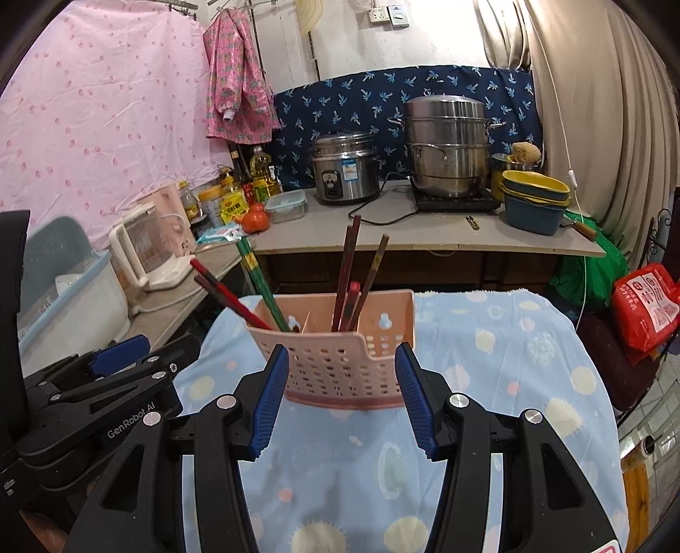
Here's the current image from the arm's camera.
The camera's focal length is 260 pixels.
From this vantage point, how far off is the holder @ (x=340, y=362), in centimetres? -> Somewhere near 27.7 cm.
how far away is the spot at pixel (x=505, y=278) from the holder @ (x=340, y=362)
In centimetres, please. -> Estimated: 71.0 cm.
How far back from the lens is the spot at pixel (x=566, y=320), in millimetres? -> About 338 mm.
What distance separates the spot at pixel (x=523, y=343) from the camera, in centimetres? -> It's roughly 33.3 cm from the lens.
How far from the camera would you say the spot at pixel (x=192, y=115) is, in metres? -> Somewhere near 0.833 m.
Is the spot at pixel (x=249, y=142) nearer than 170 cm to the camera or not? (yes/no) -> yes
